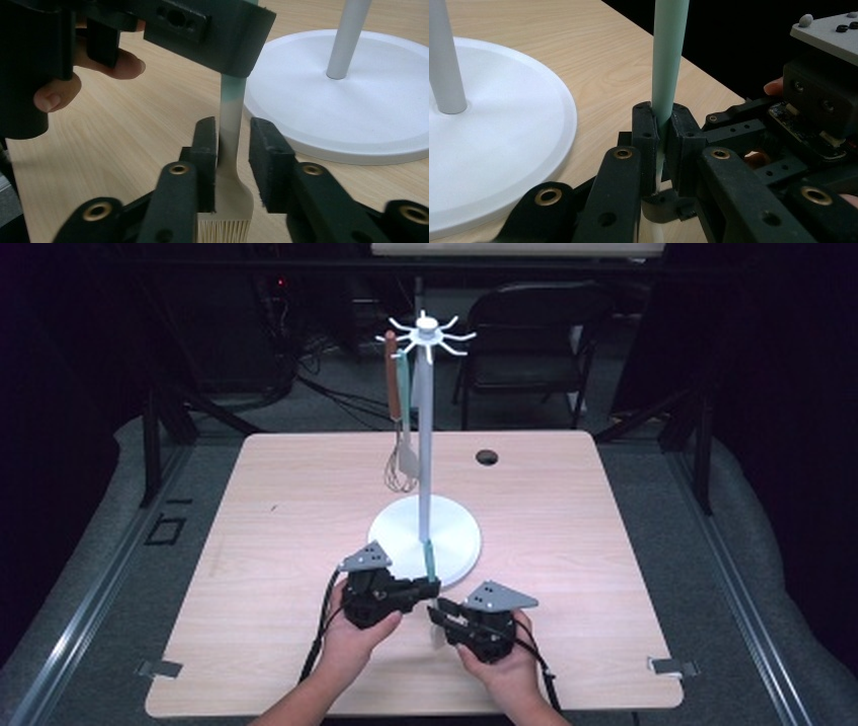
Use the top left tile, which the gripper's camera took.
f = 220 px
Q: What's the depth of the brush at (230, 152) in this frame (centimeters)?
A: 9.3 centimeters.
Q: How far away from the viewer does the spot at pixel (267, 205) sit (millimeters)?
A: 80 millimeters.
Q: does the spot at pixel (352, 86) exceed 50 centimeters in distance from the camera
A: No.
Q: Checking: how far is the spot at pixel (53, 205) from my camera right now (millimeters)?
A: 184 millimeters.
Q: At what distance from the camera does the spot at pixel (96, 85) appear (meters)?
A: 0.315 meters.
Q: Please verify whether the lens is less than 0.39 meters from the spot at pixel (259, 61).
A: Yes.
